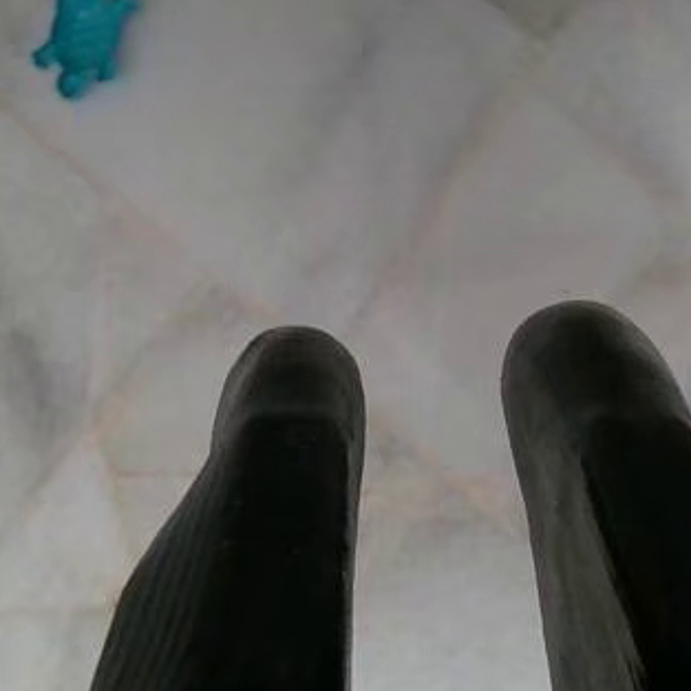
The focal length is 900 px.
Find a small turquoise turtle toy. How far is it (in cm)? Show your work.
Position in the image: (84, 29)
Opposite edges: (47, 32), (123, 47)
Apparent size = √((123 - 47)² + (47 - 32)²) = 77 px
Physical size ≈ 6.0 cm
Depth = focal length × physical size / apparent size = 900 × 6.0 / 77 = 70.1 cm
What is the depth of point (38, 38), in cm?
70.0
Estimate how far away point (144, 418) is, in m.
0.678
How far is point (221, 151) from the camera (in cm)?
67.9
